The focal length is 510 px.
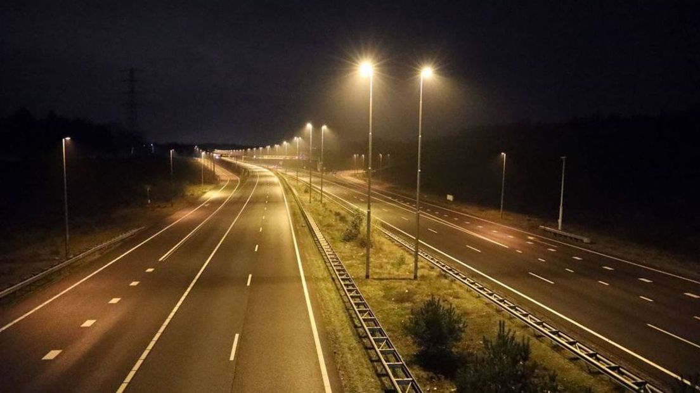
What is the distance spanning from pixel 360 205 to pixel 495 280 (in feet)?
132

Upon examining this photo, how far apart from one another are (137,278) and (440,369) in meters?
16.7

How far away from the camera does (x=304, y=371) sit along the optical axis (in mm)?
14094

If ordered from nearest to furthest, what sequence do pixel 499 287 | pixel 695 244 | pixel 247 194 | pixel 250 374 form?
pixel 250 374, pixel 499 287, pixel 695 244, pixel 247 194

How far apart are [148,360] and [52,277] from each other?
44.5 feet

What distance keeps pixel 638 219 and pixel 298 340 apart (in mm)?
55931

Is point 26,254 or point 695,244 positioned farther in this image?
point 695,244

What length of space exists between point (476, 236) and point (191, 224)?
25.1m

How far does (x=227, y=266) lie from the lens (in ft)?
93.4

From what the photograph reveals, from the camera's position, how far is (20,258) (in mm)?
31859

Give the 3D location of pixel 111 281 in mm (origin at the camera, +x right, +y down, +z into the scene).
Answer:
(-11348, 4065, 24484)

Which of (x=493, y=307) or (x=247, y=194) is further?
(x=247, y=194)

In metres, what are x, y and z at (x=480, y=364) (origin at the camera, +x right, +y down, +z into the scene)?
(3.13, 4.01, 12.27)

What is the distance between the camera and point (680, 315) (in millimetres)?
21500

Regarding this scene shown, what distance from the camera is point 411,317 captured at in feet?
63.0

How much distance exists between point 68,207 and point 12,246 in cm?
3078

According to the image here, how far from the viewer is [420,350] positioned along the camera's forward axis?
16.5 meters

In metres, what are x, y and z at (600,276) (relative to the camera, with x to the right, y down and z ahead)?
(13.99, 4.49, 28.73)

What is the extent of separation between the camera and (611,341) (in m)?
18.0

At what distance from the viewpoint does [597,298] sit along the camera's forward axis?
78.2 ft

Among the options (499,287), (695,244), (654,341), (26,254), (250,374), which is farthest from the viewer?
(695,244)

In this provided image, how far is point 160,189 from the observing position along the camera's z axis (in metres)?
79.9

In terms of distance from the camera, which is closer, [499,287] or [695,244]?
[499,287]
